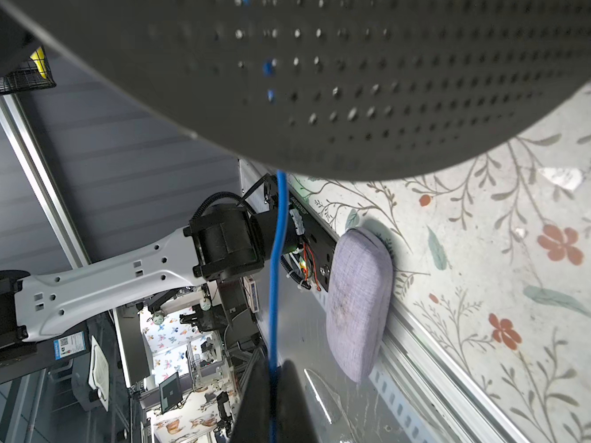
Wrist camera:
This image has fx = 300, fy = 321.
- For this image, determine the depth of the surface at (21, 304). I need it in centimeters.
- 29.8 cm
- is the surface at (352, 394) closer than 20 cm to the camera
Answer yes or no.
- no
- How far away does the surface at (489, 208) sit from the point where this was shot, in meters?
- 0.177 m
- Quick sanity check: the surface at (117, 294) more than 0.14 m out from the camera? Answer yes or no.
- yes
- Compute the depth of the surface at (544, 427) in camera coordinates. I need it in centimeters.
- 18.2 cm
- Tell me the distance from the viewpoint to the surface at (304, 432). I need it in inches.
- 2.6 in
